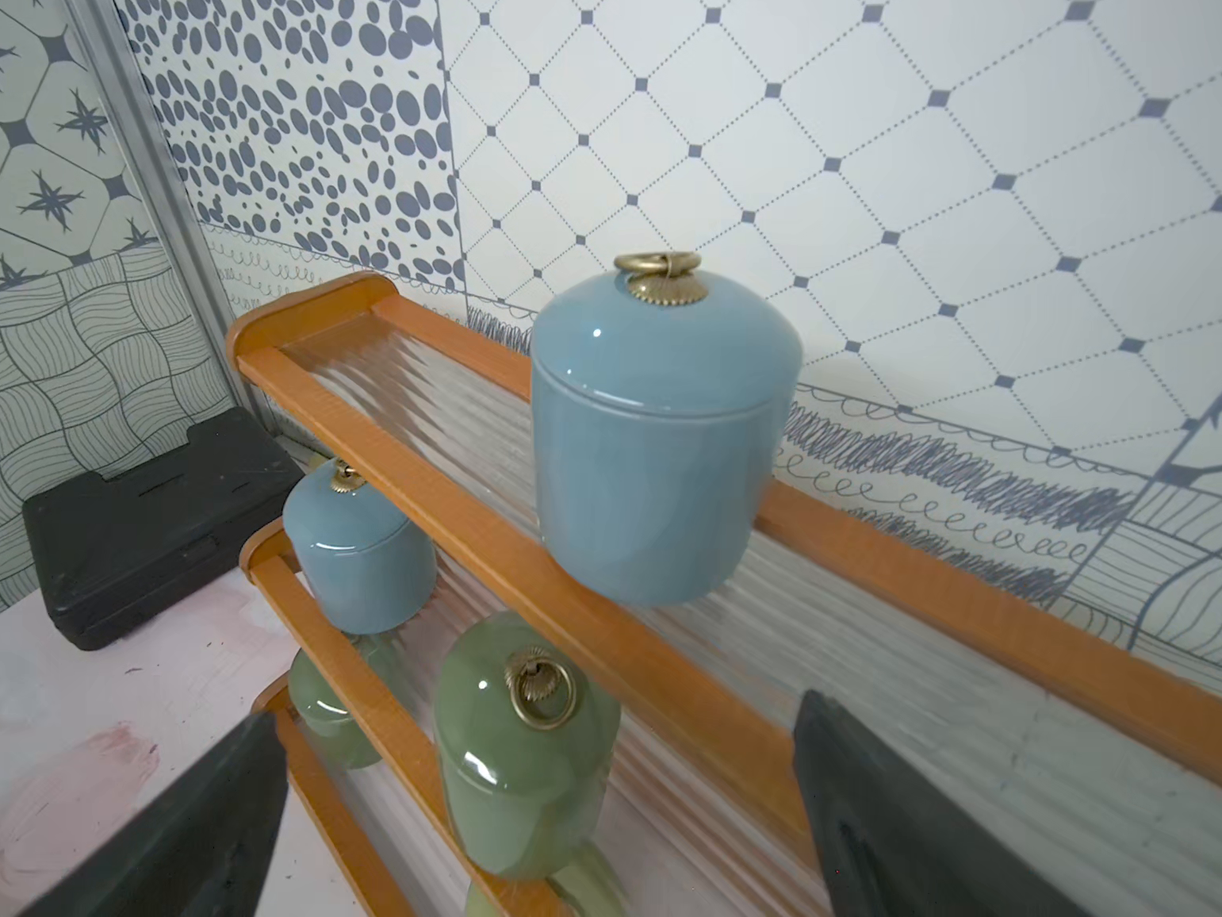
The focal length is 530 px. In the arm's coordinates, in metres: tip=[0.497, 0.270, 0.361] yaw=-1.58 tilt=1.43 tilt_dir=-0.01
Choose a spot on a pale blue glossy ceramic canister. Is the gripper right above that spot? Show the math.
Pale blue glossy ceramic canister: at (667, 359)
Going straight down, the gripper lands at: (539, 865)
Error right in the image ~ 0.031 m
Error up in the image ~ 0.067 m
Image right, in the arm's axes = (cos(yaw), sin(yaw)) = (cos(-1.58), sin(-1.58)) = (-0.009, -1.000)
Image up, in the arm's axes = (-sin(yaw), cos(yaw)) = (1.000, -0.009)
Move = error right * image right + error up * image up = 0.031 * (-0.009, -1.000) + 0.067 * (1.000, -0.009) = (0.067, -0.032) m
Goal = tip + move = (0.497, 0.270) + (0.067, -0.032) = (0.564, 0.238) m
Length of the move = sqrt(0.067**2 + (-0.032)**2) = 0.074 m
Lined up (within 0.02 m)? 0.074 >= 0.02, so no
